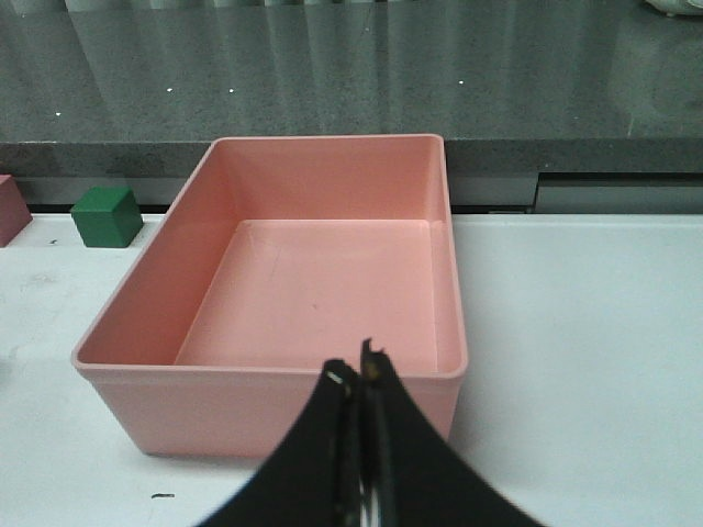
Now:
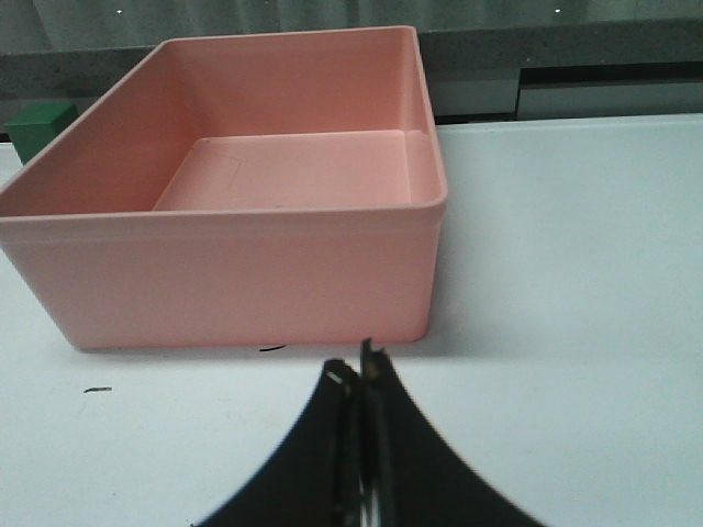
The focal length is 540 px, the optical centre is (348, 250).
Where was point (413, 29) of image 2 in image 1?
[440, 137]
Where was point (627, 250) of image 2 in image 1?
[629, 374]
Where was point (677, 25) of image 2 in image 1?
[688, 142]
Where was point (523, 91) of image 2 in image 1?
[541, 188]
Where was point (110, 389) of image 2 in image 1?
[173, 495]
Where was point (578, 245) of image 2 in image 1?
[585, 364]
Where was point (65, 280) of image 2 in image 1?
[141, 407]
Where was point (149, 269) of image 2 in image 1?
[212, 404]
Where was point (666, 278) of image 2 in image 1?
[661, 407]
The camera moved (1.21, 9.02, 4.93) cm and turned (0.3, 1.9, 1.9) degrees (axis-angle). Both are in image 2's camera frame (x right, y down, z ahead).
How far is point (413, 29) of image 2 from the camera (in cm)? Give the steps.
Match in image 1: (440, 137)
Lens distortion: small
With the camera's turn undone = (440, 137) rotated by (-0.3, -1.9, -1.9) degrees = (418, 138)
Parallax in y = 138 - 29 = 109 px
Pixels from centre = 138 - 250 = -112 px
Depth = (focal length * move down - pixels from centre * move ahead) / parallax = (540 * 9.02 - (-112) * 4.93) / 109 = (4870.8 - (-552.16)) / 109 = 5422.96 / 109 = 49.8 cm
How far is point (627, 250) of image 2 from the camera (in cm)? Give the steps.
Match in image 1: (629, 374)
Lens distortion: small
With the camera's turn undone = (629, 374) rotated by (-0.3, -1.9, -1.9) degrees = (611, 366)
Parallax in y = 366 - 250 = 116 px
Pixels from centre = 366 - 250 = 116 px
Depth = (focal length * move down - pixels from centre * move ahead) / parallax = (540 * 9.02 - 116 * 4.93) / 116 = (4870.8 - 571.88) / 116 = 4298.92 / 116 = 37.1 cm
